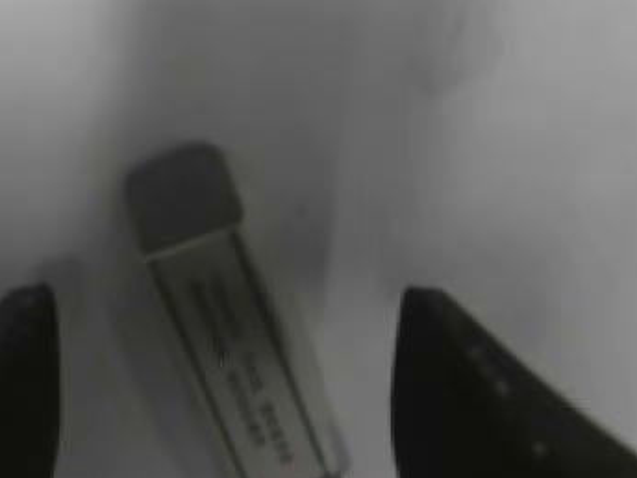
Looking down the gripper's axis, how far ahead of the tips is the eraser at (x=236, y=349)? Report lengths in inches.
0.5 inches
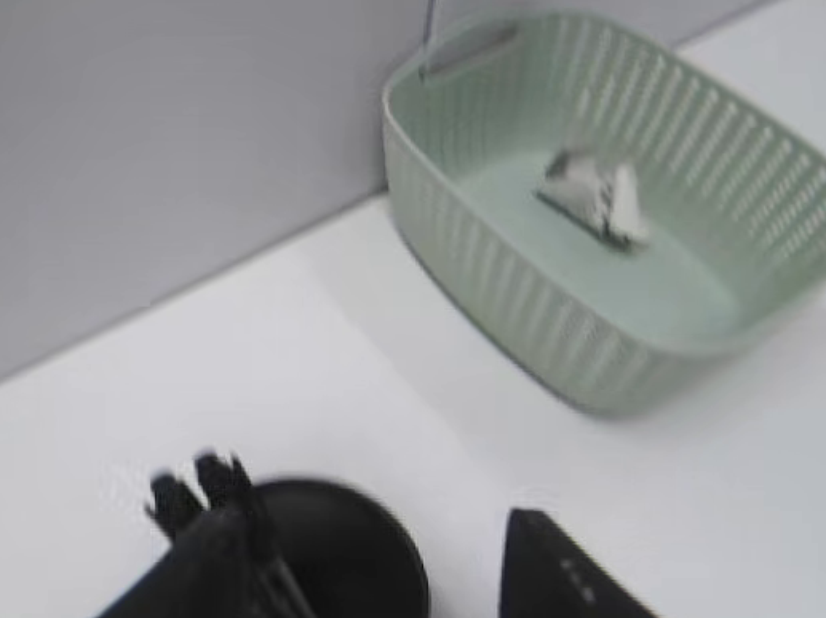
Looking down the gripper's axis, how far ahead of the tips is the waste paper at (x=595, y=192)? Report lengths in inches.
13.4 inches
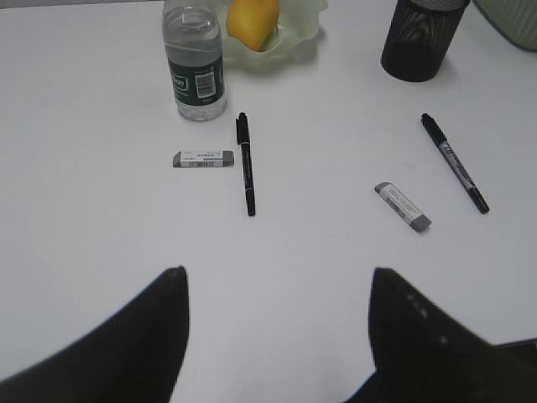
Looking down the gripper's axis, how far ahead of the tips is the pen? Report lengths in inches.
12.7 inches
